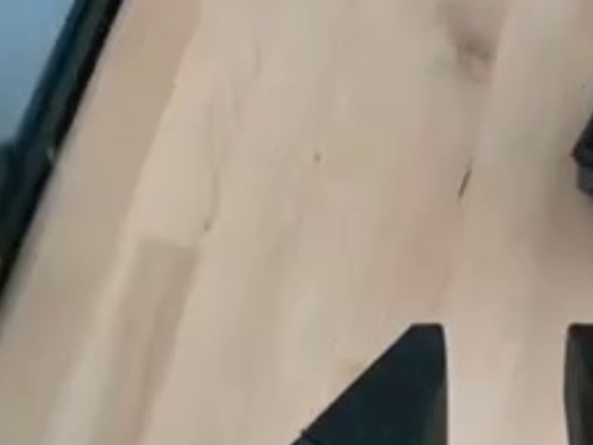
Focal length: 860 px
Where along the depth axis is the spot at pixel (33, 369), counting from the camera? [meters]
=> About 0.486 m from the camera.
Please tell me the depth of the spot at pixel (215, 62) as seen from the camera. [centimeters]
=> Its depth is about 54.8 cm.
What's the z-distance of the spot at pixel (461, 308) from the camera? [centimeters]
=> It's roughly 48.6 cm from the lens.
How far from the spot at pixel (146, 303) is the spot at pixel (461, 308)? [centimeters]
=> Close to 17.7 cm.
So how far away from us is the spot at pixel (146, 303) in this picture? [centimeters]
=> Roughly 49.5 cm from the viewpoint.
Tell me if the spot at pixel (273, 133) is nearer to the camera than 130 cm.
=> yes
